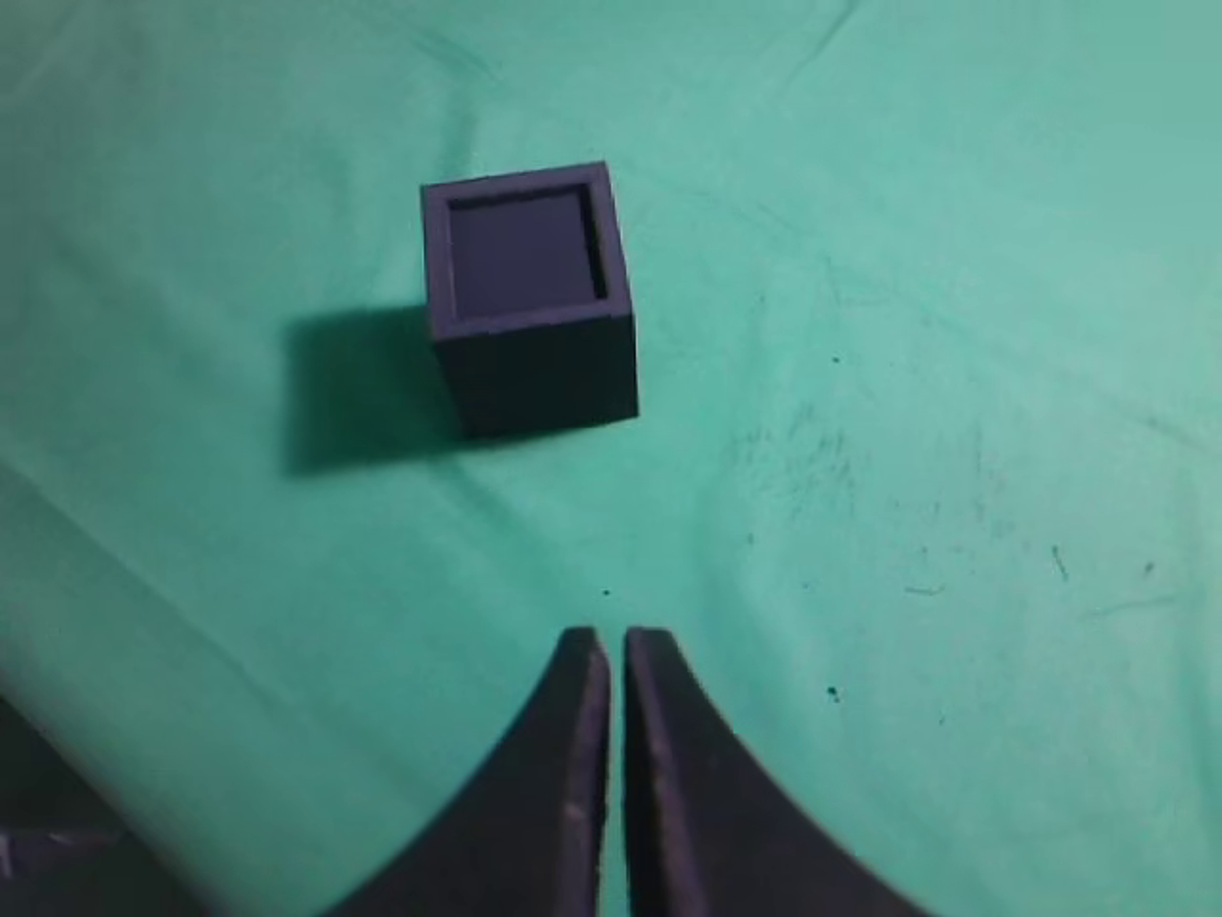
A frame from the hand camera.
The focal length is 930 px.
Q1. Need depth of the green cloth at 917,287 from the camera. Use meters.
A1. 0.459m

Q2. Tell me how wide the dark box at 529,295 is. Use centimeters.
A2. 7.8cm

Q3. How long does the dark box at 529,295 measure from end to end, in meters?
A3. 0.113m

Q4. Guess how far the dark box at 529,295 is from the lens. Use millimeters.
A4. 376mm

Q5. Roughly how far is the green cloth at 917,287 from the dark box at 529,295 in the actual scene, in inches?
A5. 7.9in

